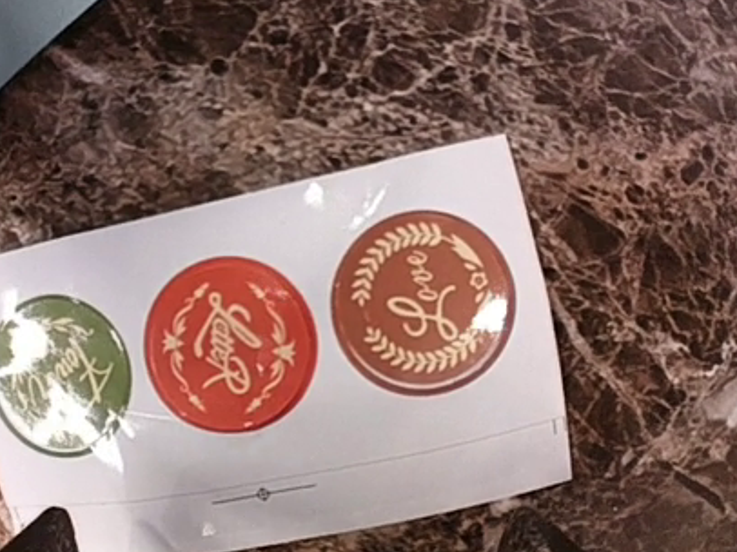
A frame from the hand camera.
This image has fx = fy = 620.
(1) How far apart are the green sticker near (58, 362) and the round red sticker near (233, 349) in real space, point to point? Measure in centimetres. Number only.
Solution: 3.6
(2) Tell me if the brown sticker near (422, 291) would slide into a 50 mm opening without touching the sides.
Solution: yes
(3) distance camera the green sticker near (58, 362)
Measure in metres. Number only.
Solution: 0.116
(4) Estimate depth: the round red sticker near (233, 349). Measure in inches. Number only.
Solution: 4.4
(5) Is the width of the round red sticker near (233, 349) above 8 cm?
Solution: no
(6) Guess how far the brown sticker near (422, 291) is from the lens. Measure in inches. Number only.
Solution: 4.2
